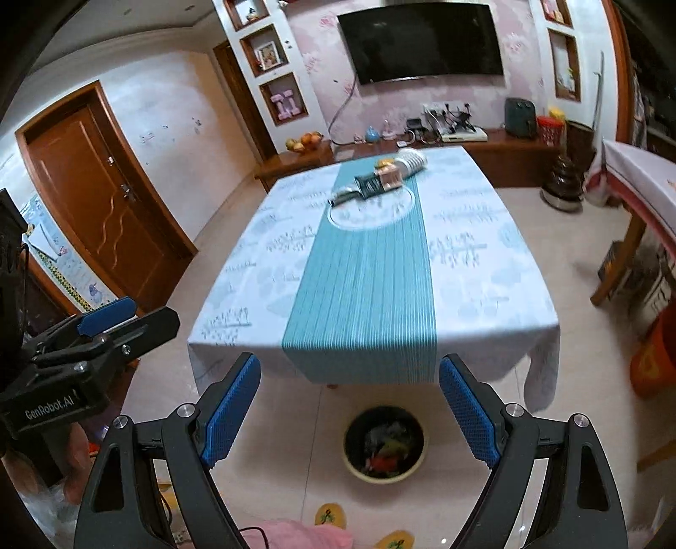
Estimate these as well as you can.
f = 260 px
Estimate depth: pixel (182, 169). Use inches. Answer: approximately 82.3 in
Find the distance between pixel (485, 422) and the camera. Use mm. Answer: approximately 70 mm
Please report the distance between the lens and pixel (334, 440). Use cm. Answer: approximately 88.5 cm
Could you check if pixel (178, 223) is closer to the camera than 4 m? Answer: yes
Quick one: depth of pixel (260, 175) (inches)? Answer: approximately 66.9 in
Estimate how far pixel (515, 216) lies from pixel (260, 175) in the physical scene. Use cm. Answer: approximately 181.4 cm
